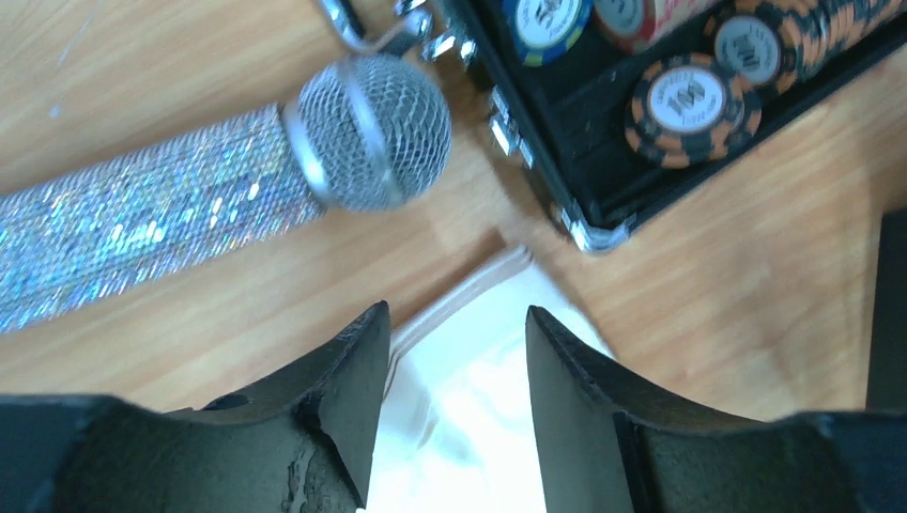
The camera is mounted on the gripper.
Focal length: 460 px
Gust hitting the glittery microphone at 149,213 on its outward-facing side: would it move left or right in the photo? Right.
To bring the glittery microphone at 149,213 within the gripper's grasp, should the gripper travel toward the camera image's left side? Yes.
